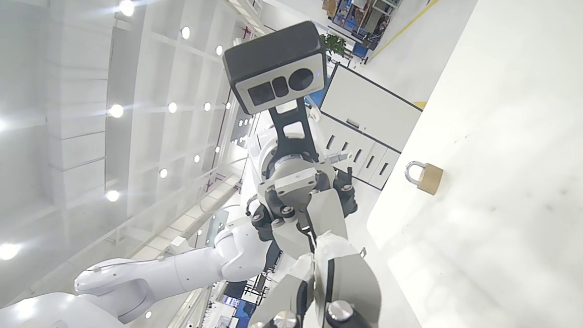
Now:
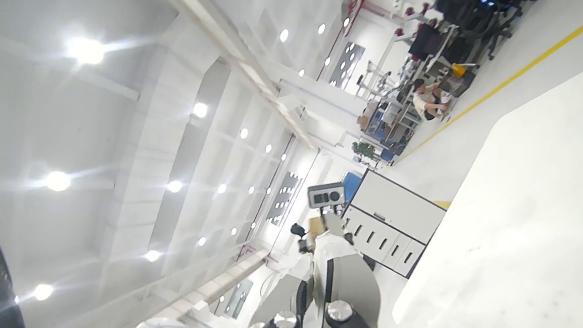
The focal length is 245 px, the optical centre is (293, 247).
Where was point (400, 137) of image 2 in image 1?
[374, 26]
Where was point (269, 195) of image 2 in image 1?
[229, 111]
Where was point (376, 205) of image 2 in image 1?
[349, 111]
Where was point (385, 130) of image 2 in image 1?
[357, 17]
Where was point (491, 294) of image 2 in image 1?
[477, 189]
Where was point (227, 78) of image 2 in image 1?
out of view
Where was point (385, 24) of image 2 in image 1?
out of view
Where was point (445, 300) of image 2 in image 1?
[423, 203]
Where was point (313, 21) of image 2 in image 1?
out of view
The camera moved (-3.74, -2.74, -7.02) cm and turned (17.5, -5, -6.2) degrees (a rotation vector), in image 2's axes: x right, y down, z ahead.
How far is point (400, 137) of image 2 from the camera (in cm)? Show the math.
In image 1: (374, 26)
Lens distortion: too large to triangulate
Estimated depth ~ 676.6 cm
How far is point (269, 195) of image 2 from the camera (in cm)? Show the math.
In image 1: (229, 111)
Lens distortion: small
Without the rotation = (229, 111) rotated by (-17.5, 5, 6.2) degrees = (267, 194)
Parallax in x = 267 - 269 = -2 px, too small to triangulate
Estimated depth ~ 780.9 cm
